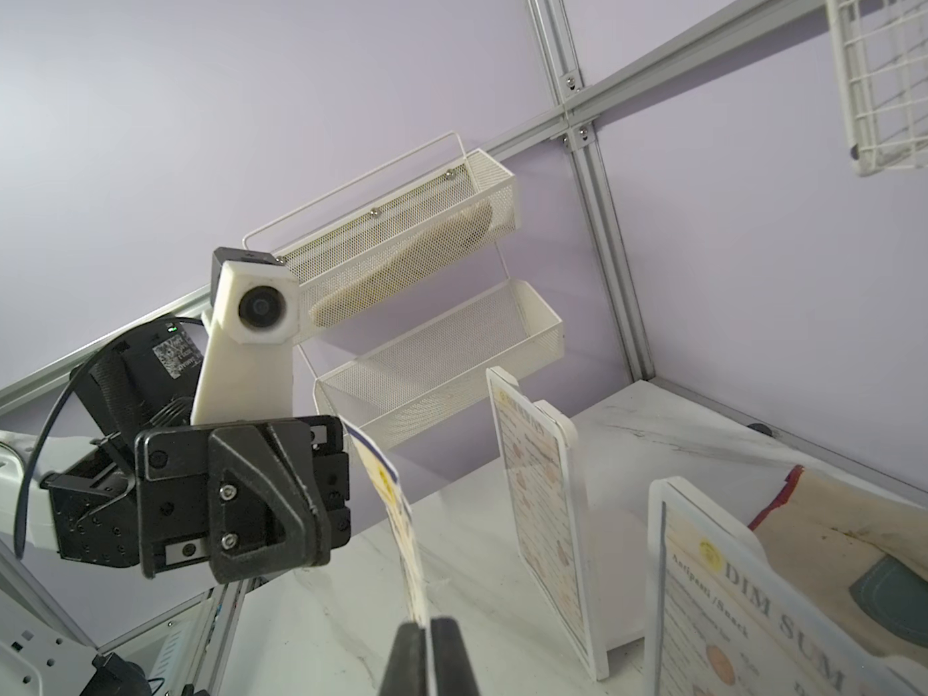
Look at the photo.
In gripper-forward terms, how far away is the oven mitt near (900, 566) from the tips? Report lengths in centimeters. Moving straight along its axis, the tool tip reaches the level of the oven mitt near (900, 566) after 18.6 centimeters.
To center the gripper on the oven mitt near (900, 566), go left or right? To line up with the oven mitt near (900, 566), the gripper must shift right.
